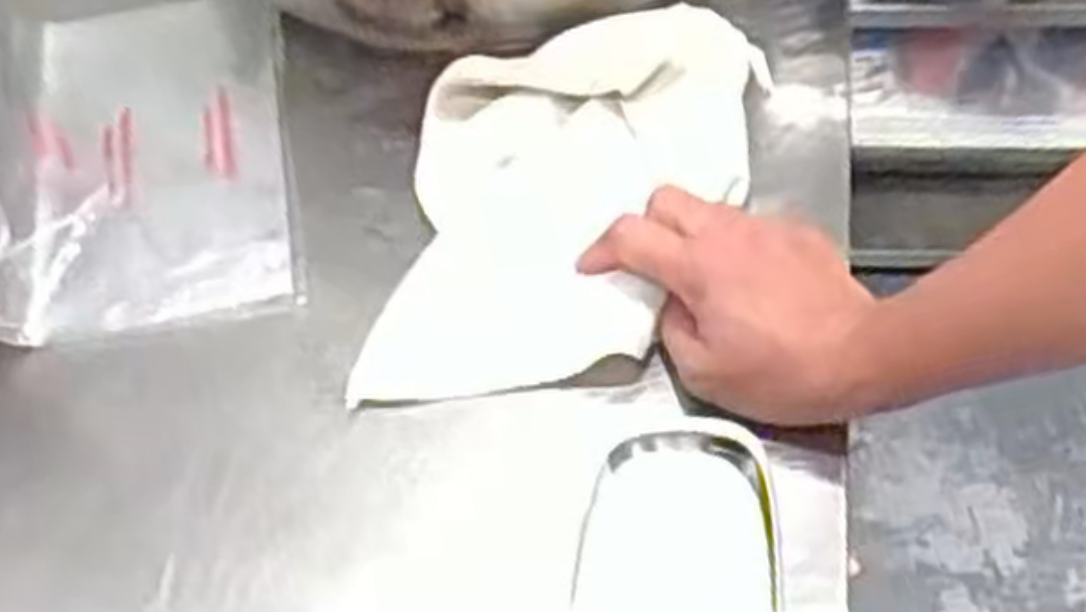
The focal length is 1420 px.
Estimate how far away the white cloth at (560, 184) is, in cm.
62.9
